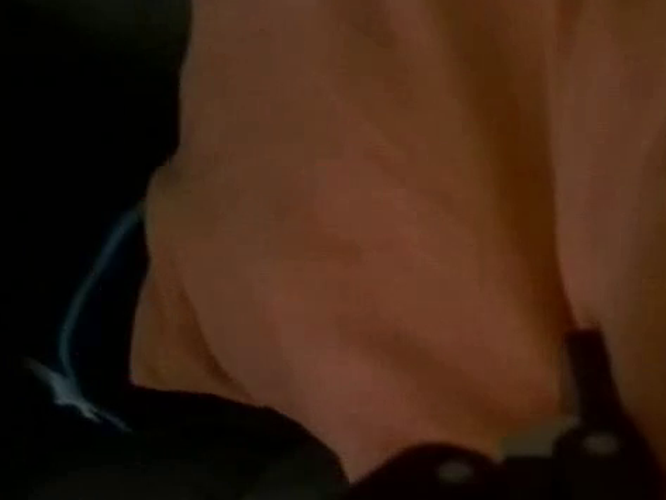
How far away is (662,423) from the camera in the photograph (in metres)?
0.133

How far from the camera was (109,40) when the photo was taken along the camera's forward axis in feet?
2.137

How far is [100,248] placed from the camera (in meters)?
0.488

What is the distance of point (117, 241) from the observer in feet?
1.587

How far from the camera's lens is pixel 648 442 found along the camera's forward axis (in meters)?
0.129

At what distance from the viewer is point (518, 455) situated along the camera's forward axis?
13.0 centimetres
